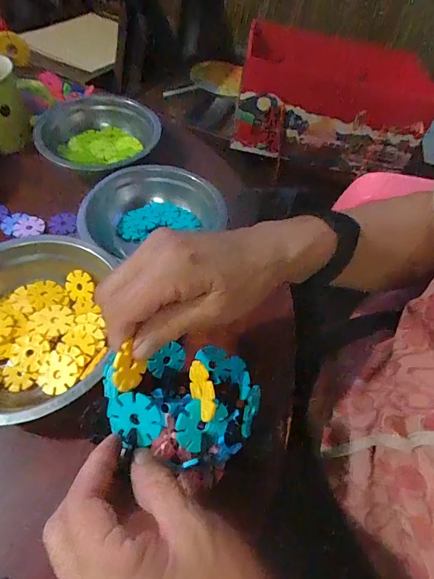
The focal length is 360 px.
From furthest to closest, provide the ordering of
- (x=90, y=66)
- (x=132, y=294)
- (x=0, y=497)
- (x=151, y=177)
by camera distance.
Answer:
(x=90, y=66) → (x=151, y=177) → (x=0, y=497) → (x=132, y=294)

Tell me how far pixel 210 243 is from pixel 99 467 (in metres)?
0.13

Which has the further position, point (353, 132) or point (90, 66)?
point (90, 66)

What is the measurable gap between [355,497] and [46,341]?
29.6cm

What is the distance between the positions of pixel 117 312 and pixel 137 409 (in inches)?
2.25

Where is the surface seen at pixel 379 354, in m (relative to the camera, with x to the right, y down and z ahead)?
(0.147, 0.058, 0.326)

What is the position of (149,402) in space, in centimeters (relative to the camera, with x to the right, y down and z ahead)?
(-3.8, 6.3, 20.2)

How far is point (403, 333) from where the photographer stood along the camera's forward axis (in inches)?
10.92

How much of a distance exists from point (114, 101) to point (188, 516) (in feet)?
1.55

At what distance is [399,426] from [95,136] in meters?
0.46

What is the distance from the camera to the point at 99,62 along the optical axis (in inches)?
49.67

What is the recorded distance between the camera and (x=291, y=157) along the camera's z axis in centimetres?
77.8

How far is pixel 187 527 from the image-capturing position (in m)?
0.17

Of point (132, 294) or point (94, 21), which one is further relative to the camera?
point (94, 21)

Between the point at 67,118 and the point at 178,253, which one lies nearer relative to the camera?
the point at 178,253

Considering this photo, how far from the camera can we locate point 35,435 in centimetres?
28.5

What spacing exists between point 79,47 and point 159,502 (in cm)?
146.0

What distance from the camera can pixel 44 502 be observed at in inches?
10.59

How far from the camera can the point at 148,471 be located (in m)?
0.19

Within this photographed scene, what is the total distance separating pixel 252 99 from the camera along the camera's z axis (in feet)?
2.24

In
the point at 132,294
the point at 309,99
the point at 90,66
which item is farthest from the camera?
the point at 90,66

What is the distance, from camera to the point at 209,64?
95.3 cm

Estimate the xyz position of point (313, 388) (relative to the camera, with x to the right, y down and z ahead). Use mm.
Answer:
(103, 106, 388)
